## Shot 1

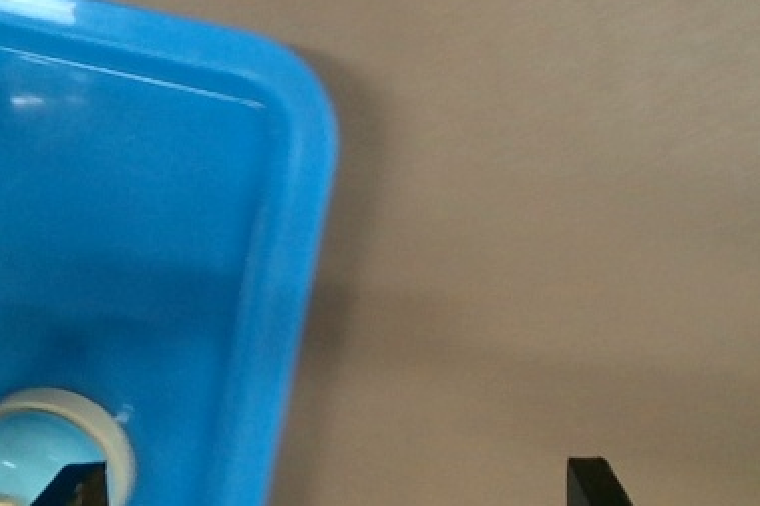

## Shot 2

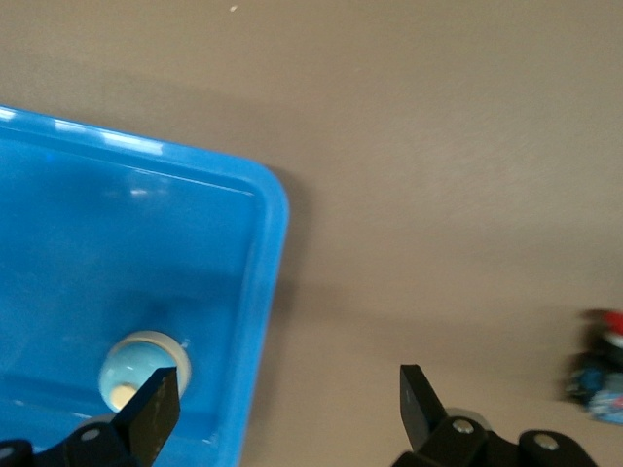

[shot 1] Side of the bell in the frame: left.
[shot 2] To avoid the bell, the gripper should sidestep right.
